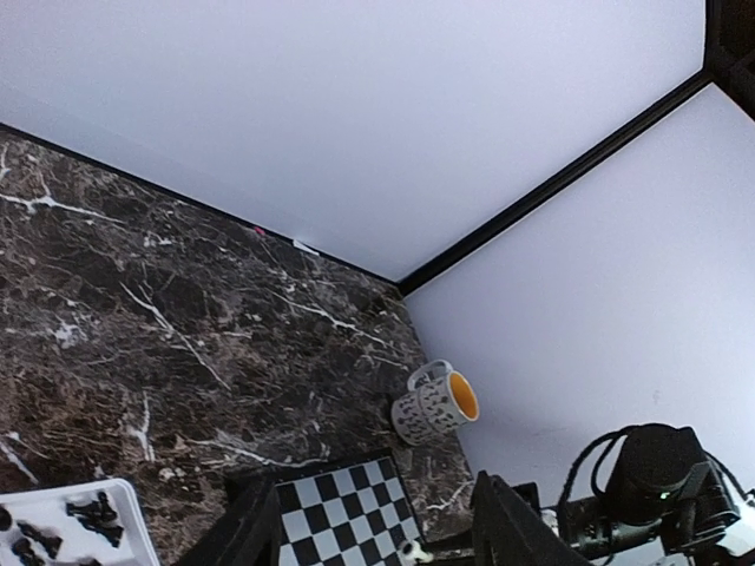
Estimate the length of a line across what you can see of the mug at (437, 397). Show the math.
Actual size ≈ 13.7 cm
Opposite edges: (392, 418), (468, 384)
Size in the image = √((468 − 392)² + (418 − 384)²) = 83 px
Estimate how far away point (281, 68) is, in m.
0.455
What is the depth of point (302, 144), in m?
0.570
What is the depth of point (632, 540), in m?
0.227
